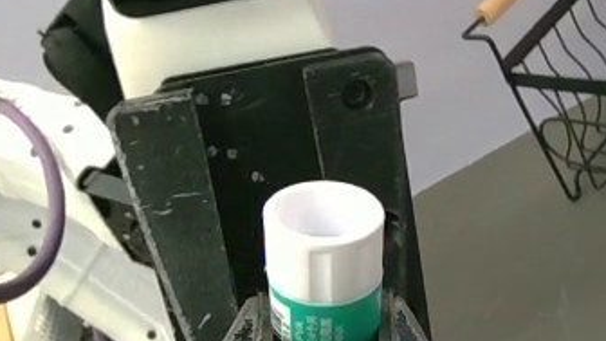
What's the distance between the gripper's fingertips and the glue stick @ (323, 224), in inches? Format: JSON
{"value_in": 1.5}
